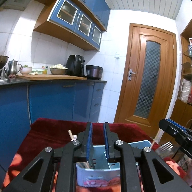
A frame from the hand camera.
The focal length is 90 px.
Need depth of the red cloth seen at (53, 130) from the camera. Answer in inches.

13.7 inches

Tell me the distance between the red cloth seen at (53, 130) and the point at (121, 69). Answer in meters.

1.329 meters

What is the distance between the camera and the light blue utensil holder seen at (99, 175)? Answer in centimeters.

12.0 centimeters

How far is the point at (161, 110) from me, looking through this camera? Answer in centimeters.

117.6 centimeters

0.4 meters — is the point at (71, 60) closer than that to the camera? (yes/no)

no

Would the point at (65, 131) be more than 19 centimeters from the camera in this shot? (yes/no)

yes

